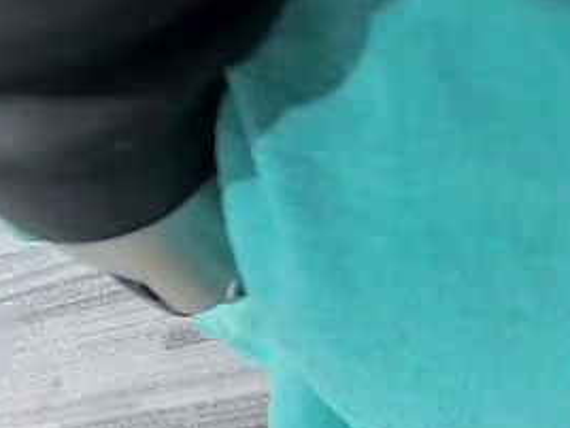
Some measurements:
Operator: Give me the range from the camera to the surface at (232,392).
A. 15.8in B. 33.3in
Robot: B
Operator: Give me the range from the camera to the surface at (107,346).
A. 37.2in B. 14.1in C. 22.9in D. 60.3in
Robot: A
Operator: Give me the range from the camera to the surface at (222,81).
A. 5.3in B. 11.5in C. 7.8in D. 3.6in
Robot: D
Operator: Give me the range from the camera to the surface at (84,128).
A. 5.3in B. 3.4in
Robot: B
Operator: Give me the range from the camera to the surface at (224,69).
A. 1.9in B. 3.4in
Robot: B
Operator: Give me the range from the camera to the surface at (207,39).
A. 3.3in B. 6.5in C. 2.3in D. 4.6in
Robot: A
